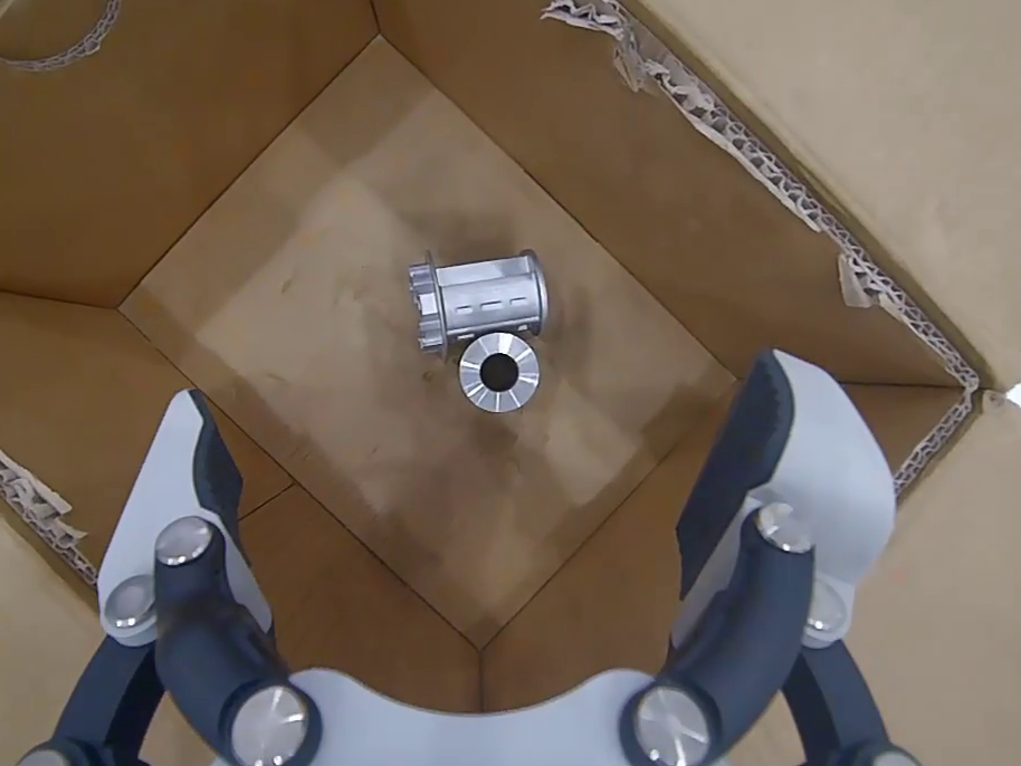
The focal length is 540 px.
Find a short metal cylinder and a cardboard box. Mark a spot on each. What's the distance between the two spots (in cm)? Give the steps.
Short metal cylinder: pixel (465, 300), depth ~ 26.1 cm
Cardboard box: pixel (168, 51), depth ~ 20.8 cm
Offset across the image ~ 15.1 cm
Depth offset = 26.1 - 20.8 = 5.3 cm
Straight-line distance = sqrt(offset across the image**2 + depth offset**2) = sqrt(15.1**2 + 5.3**2) = 16.0 cm
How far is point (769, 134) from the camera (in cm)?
15.4
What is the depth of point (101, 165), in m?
0.224
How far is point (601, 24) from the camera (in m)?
0.162
